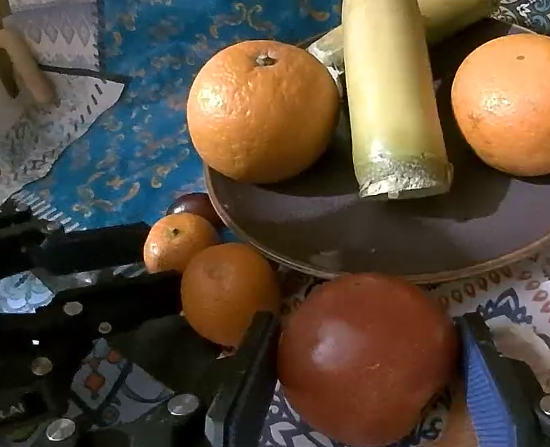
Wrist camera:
[request] Check the photo: how much farther is the spot at (x=380, y=150) than the red tomato @ (x=367, y=360)?
[reply] 5.2 centimeters.
[request] Checking: how far is the spot at (x=73, y=429) from my camera right now?
[reply] 7.3 centimeters.
[request] Please compute the straight-line distance between the spot at (x=380, y=150) and the red tomato @ (x=367, y=360).
[reply] 8.0 centimeters.
[request] Tell me the distance between the spot at (x=118, y=341) and the spot at (x=96, y=204).
[reply] 10.1 centimeters.
